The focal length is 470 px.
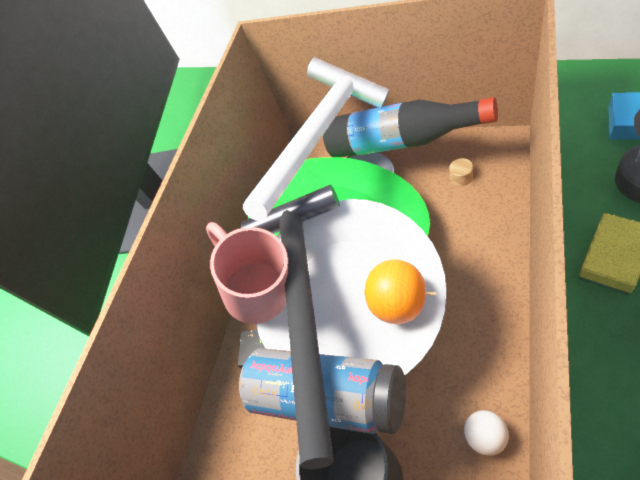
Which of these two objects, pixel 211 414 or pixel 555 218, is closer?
pixel 555 218

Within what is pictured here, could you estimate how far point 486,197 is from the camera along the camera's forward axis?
0.659 metres

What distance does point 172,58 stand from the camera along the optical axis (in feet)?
2.956

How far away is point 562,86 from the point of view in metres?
0.731

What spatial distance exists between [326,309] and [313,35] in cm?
38.2

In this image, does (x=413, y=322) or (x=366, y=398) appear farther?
(x=413, y=322)

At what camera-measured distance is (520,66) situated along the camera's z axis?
62.4cm

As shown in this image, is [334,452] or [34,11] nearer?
[334,452]

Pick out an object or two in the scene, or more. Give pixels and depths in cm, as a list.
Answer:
- mug [249,272]: 52.3 cm
- bottle [403,125]: 61.7 cm

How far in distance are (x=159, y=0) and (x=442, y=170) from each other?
26.82 inches

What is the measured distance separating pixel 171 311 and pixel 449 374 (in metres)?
0.328

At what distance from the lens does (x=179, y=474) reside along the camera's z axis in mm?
571

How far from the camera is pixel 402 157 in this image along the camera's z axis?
738mm

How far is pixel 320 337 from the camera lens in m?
0.505

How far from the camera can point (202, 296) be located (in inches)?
23.69

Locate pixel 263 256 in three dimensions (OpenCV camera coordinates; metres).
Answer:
(-0.061, 0.018, 0.510)

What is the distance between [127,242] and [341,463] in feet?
1.642

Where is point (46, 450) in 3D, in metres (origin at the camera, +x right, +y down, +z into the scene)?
(-0.228, 0.176, 0.396)
